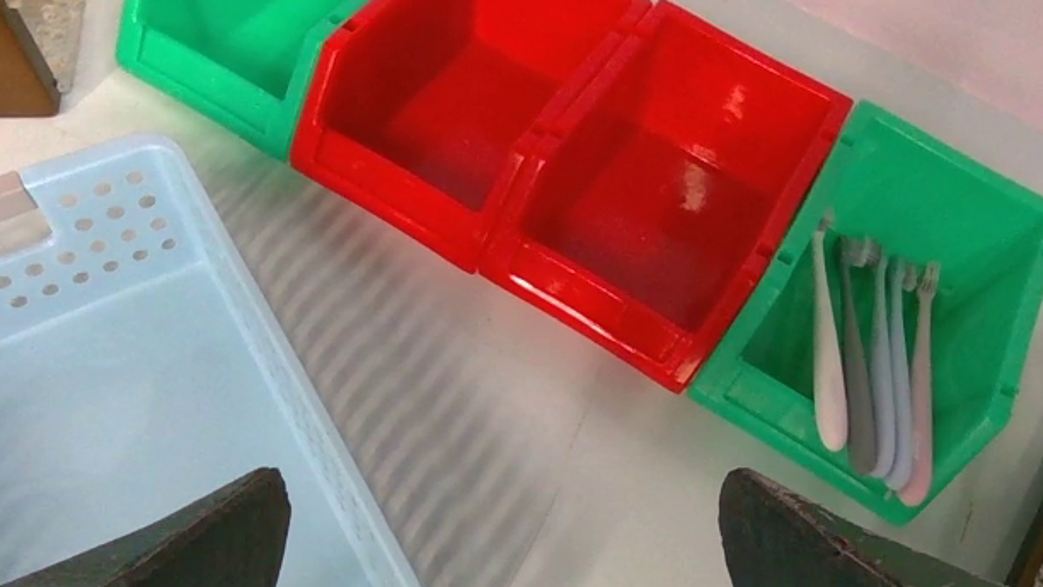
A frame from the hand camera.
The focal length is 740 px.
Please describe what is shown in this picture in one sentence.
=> A row of red and green plastic bins stands on a pale surface beside a light blue basket, with several toothbrushes lying in the green bin on the right and two dark gripper fingers at the lower edge.
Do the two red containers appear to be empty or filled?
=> Both red containers appear to be empty.
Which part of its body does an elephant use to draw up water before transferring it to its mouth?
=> Its trunk
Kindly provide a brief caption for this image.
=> Toothbrushes sorted into a green bin beside empty red bins.
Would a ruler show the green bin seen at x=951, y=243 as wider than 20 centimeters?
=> No.
